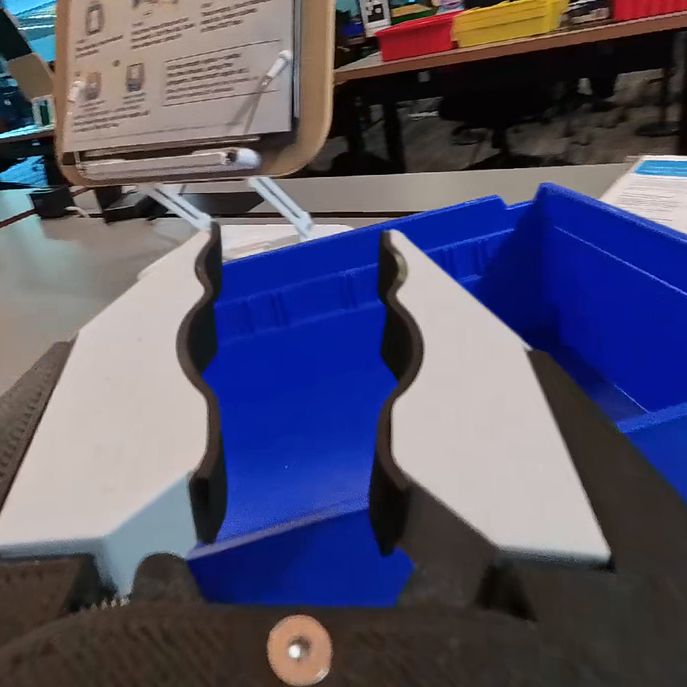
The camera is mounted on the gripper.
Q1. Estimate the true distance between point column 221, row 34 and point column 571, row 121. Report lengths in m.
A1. ~3.74 m

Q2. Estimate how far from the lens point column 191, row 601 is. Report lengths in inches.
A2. ~2 in

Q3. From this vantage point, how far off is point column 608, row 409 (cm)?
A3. ~32 cm

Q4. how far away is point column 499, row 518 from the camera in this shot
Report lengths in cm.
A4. ~7 cm

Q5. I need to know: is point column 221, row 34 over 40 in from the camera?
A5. no

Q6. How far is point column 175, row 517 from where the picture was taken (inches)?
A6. ~3 in

